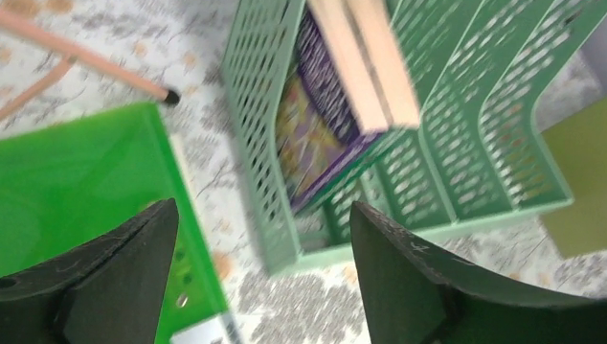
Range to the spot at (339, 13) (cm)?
29.3 centimetres
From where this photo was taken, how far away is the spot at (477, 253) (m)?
0.507 metres
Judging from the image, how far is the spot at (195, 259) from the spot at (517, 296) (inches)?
12.7 inches
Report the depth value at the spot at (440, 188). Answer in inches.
16.5 inches
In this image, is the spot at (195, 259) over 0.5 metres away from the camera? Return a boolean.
False
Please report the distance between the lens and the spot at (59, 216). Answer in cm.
35.4 centimetres
